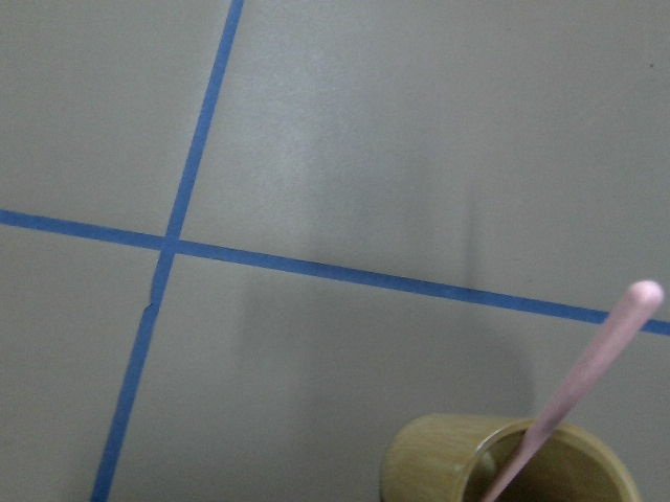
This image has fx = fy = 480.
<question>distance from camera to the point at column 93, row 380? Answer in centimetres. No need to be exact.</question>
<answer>approx. 31cm</answer>
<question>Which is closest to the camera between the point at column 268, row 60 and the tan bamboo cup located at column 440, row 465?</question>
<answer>the tan bamboo cup located at column 440, row 465</answer>
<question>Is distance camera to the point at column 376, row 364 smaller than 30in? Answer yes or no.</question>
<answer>yes</answer>
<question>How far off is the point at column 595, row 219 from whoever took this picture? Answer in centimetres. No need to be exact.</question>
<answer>approx. 38cm</answer>
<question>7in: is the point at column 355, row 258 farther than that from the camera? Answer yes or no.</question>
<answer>yes</answer>
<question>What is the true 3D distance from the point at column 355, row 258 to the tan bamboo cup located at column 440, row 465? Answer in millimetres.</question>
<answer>approx. 167mm</answer>
